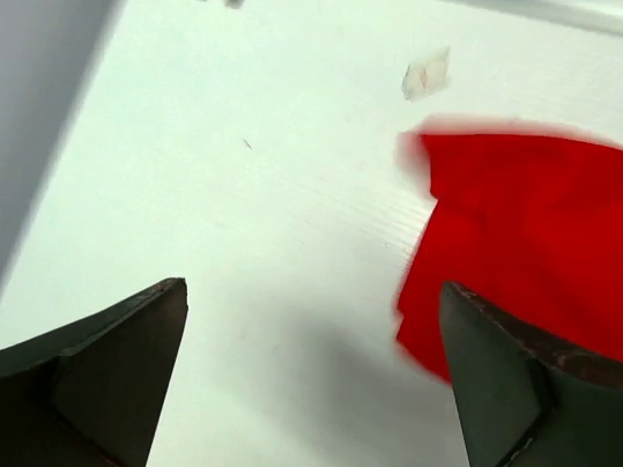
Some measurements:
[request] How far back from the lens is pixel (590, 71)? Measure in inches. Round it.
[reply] The depth is 9 inches.
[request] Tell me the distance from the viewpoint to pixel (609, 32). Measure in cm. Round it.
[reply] I'd estimate 22 centimetres.
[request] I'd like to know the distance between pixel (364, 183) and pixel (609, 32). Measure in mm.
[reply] approx 145 millimetres
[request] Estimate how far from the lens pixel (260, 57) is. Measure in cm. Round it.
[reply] It's 30 centimetres away.
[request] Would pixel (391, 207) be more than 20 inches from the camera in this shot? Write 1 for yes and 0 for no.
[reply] 0
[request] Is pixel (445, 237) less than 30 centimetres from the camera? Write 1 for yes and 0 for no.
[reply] 1
